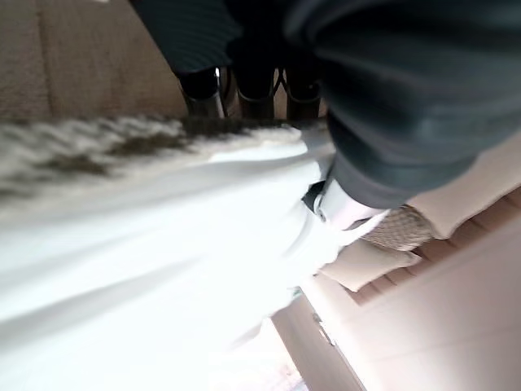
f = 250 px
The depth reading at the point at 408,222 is 109.5cm.
